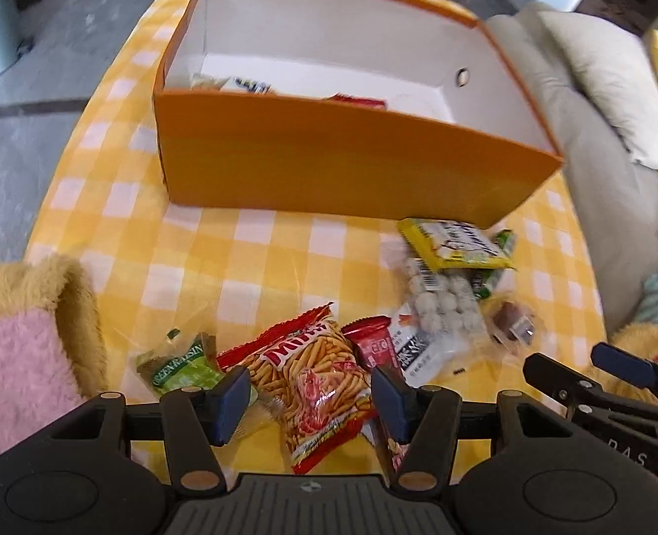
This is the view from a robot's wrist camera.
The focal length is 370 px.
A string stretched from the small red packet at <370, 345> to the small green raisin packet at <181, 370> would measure 117 mm.
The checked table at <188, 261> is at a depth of 249 mm.
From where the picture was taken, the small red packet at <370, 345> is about 234 mm away.
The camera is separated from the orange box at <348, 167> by 241 mm.
